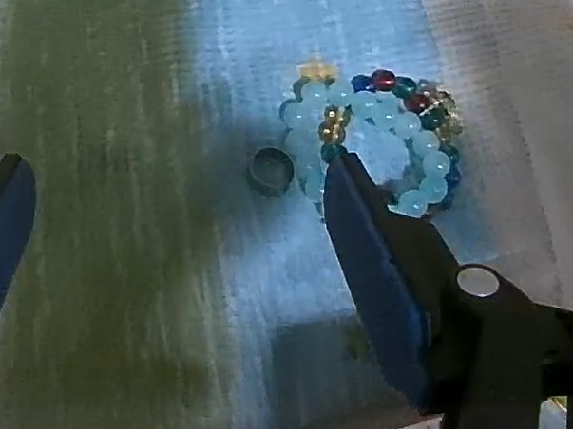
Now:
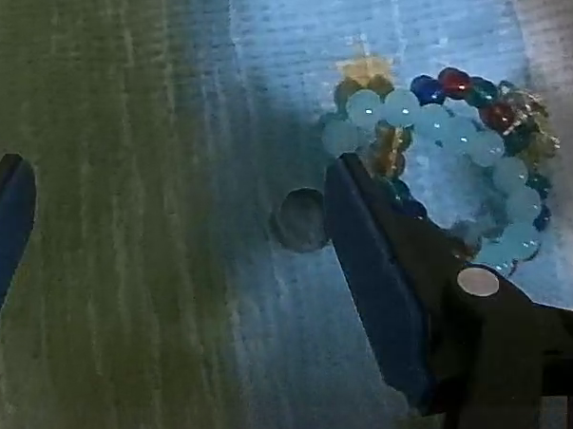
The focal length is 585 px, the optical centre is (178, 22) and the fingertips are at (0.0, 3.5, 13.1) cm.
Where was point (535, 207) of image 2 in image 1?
[445, 167]
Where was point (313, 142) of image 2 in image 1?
[276, 118]
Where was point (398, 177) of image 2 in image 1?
[341, 144]
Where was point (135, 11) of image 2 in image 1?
[149, 25]
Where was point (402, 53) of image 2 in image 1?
[344, 59]
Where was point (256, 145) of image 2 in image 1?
[235, 120]
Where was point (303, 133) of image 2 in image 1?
[269, 112]
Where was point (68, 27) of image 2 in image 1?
[100, 35]
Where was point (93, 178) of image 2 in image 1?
[117, 140]
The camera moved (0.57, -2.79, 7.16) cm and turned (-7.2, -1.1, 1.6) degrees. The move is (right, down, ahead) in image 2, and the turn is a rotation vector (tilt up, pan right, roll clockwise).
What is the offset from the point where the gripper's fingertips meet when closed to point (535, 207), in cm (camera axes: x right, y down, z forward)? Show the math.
Match in image 1: (445, 167)
Lens distortion: too large to triangulate
Depth by eye ≈ 14.9 cm
Right of the camera ≈ 11.0 cm
Down from the camera ≈ 5.7 cm
From the fingertips = (right, down, depth) - fingertips = (11.0, 5.7, 14.9) - (0.0, 3.5, 13.1) = (11.0, 2.2, 1.8) cm
If I closed now, would that point be between the fingertips? no
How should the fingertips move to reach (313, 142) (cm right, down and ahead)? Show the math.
Match in image 1: (276, 118)
Lens distortion: small
Without the rotation = (276, 118) rotated by (7.2, 1.1, -1.6) degrees = (288, 41)
Shift in y = 41 - 142 = -101 px
Pixels from centre = 41 - 22 = 19 px
Depth = (focal length * move down - pixels from centre * move ahead) / shift = (585 * (-2.79) - 19 * 7.16) / (-101) = (-1632.15 - 136.04) / (-101) = -1768.19 / (-101) = 17.5 cm
Right of the camera ≈ 4.2 cm
Down from the camera ≈ 3.7 cm
From the fingertips = (right, down, depth) - fingertips = (4.2, 3.7, 17.5) - (0.0, 3.5, 13.1) = (4.2, 0.2, 4.4) cm
If I closed now, would that point be between the fingertips? no
